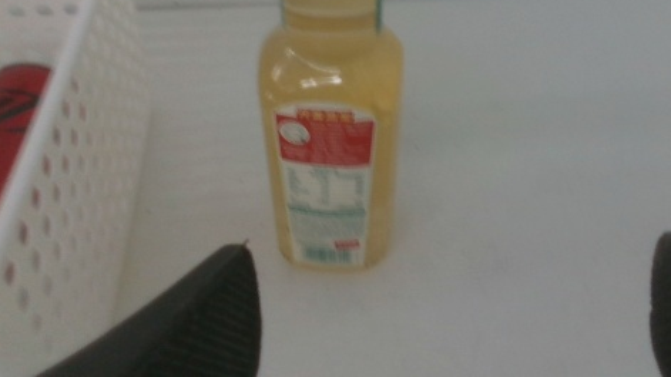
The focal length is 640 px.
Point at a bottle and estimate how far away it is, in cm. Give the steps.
Pixel: (329, 57)
Edges: (260, 66), (401, 75)
Span in the image = √((401 - 260)² + (75 - 66)²) = 141 px
Physical span ≈ 5.7 cm
Distance from the camera = focal length · physical span / span in the image = 640 · 5.7 / 141 = 25.9 cm
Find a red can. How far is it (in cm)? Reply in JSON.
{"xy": [10, 93], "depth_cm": 34.8}
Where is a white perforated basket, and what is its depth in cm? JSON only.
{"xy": [54, 4], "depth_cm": 37.2}
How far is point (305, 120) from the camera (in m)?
0.260
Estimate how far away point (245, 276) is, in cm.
11.1
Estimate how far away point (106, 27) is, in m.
0.303
